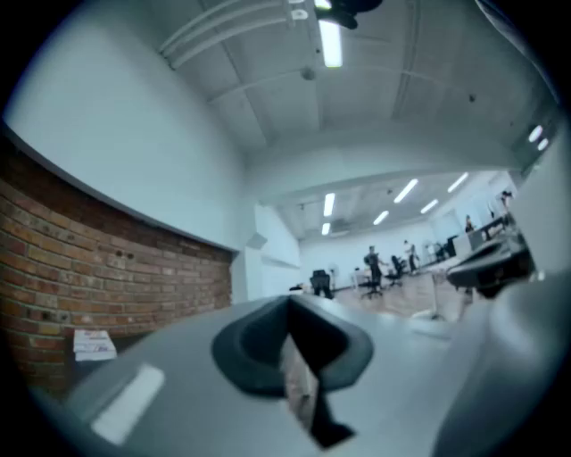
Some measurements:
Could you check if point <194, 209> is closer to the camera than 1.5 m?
yes

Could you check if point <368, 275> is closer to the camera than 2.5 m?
no

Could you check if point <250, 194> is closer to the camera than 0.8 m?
no

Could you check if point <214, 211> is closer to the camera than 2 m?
yes

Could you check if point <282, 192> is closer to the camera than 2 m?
yes

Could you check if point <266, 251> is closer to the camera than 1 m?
no

